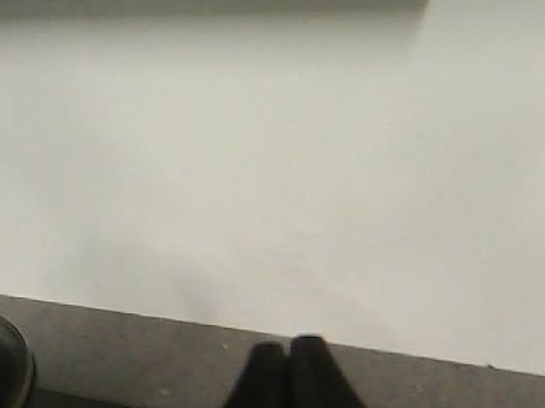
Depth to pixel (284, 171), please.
I'd estimate 50.8 cm.
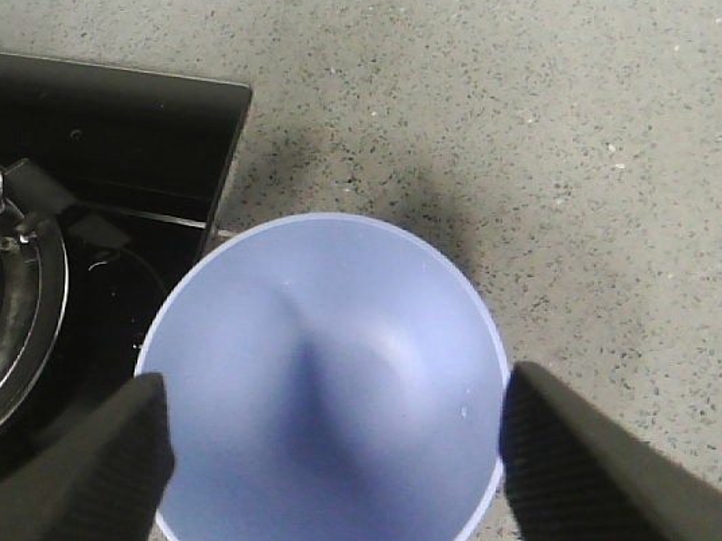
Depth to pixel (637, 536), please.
I'd estimate 7.3 cm.
